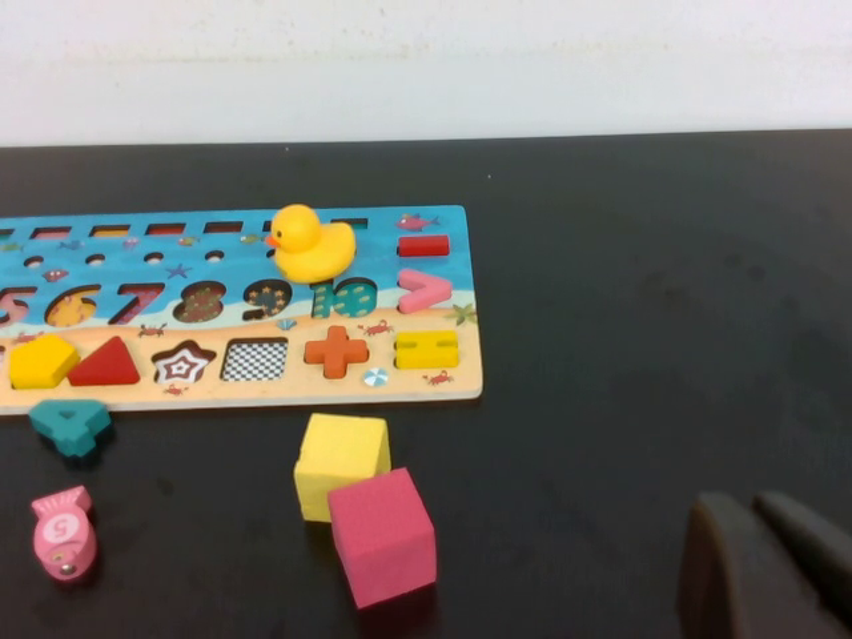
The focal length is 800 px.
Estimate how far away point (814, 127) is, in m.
0.62
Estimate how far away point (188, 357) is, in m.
0.43
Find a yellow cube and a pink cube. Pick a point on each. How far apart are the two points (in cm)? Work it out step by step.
Yellow cube: at (341, 462), depth ≈ 33.5 cm
Pink cube: at (384, 535), depth ≈ 30.6 cm
Difference in the image plane ≈ 3.0 cm
Depth difference = 33.5 - 30.6 = 2.9 cm
Total distance = √(difference in the image plane² + depth difference²) = √(3.0² + 2.9²) = 4.2 cm
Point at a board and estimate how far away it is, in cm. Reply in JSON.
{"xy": [453, 386], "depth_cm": 41.0}
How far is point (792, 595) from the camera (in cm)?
8.4
